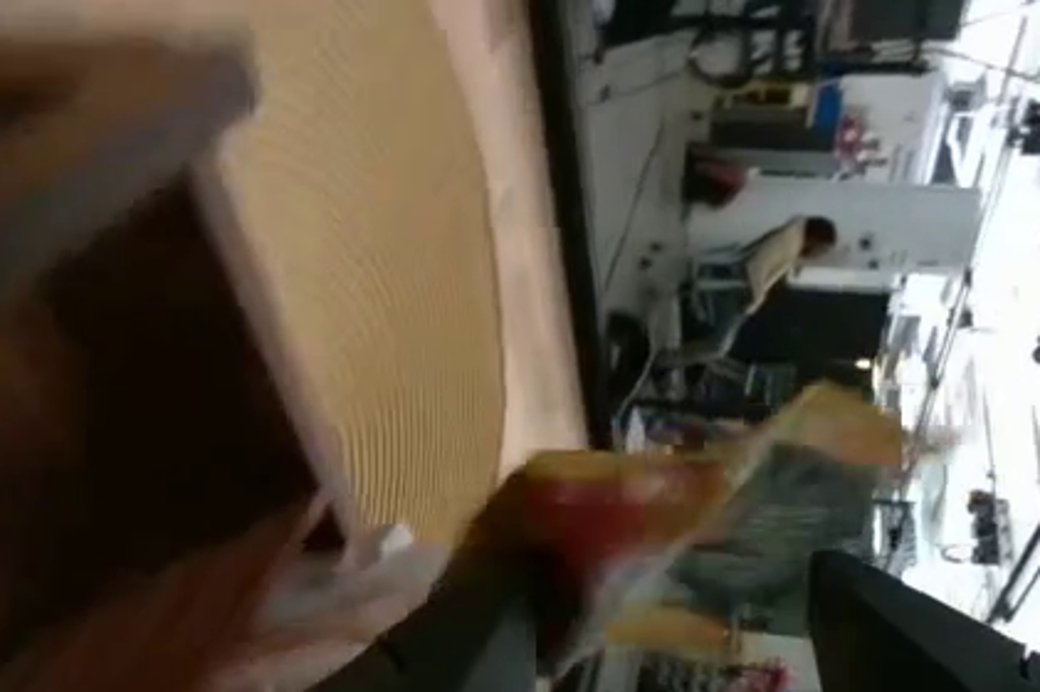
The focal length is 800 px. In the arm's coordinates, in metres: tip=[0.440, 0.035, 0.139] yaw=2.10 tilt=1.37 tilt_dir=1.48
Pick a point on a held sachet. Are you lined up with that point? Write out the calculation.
Held sachet: at (678, 525)
Where the gripper would land, going straight down: (686, 582)
Error right in the picture: about 0.002 m
Error up in the picture: about 0.013 m
Picture right, in the arm's axes = (cos(yaw), sin(yaw)) = (cos(2.10), sin(2.10)) = (-0.505, 0.863)
Picture up, in the arm's axes = (-sin(yaw), cos(yaw)) = (-0.863, -0.505)
Move = error right * picture right + error up * picture up = 0.002 * (-0.505, 0.863) + 0.013 * (-0.863, -0.505) = (-0.012, -0.005) m
Goal = tip + move = (0.440, 0.035) + (-0.012, -0.005) = (0.428, 0.030) m
Distance to move = sqrt((-0.012)^2 + (-0.005)^2) = 0.013 m
Lined up (within 0.02 m)? 0.013 < 0.02, so yes
